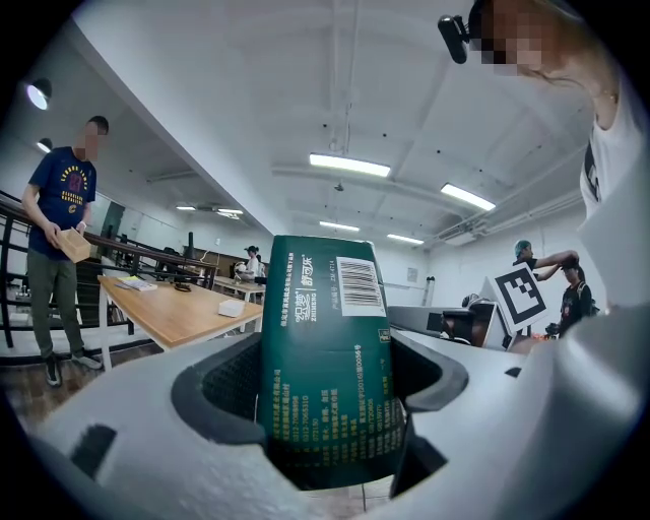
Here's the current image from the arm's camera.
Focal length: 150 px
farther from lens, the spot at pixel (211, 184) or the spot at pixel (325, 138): The spot at pixel (325, 138)
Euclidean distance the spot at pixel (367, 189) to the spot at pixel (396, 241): 3.0 meters
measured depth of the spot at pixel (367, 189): 3.6 meters
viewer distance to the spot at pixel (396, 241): 5.8 meters
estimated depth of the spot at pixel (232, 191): 2.2 meters
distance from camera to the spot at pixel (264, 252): 5.9 meters
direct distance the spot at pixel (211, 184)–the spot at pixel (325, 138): 2.2 meters
